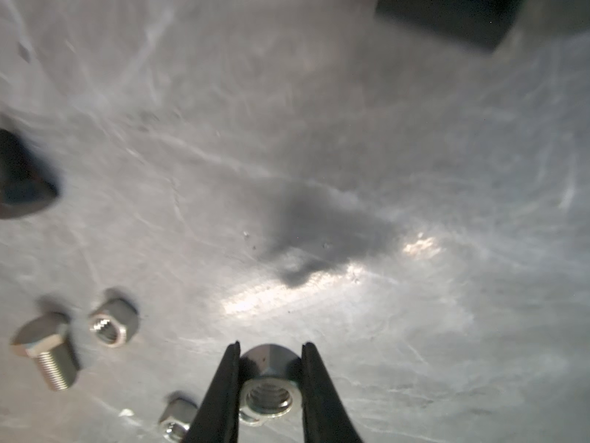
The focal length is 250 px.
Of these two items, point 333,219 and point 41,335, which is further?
point 41,335

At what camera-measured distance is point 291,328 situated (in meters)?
0.136

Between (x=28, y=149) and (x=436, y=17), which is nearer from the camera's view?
(x=436, y=17)

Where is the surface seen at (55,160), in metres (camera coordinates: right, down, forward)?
(-0.127, -0.030, 0.119)

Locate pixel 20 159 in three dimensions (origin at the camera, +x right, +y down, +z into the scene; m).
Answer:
(-0.140, -0.030, 0.113)

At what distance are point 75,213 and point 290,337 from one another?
0.447 ft

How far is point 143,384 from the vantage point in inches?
6.51

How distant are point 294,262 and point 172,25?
0.110m

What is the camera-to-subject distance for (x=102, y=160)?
0.116m

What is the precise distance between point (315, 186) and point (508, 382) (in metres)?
0.130

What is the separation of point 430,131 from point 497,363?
4.30 inches

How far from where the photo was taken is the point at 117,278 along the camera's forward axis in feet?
0.456

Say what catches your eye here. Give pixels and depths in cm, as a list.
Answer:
- small shiny silver hex nut [267, 397]: 8.7 cm

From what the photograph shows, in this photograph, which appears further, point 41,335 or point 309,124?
point 41,335

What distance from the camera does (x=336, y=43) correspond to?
93mm

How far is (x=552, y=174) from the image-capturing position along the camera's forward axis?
101mm

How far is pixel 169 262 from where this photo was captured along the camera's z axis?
0.131m

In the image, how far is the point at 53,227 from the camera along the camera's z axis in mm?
133
